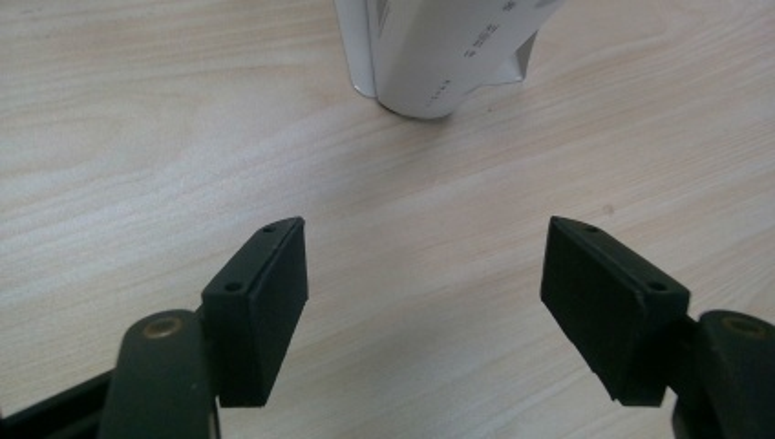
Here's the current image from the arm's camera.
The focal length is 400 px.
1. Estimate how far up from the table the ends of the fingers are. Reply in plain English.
The tool tip's height over the table is 2.3 in.
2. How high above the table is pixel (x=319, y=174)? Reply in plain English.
Pixel (x=319, y=174) is 0.0 in above the table.
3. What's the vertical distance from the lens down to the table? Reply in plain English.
The lens's height over the table is 6.6 in.
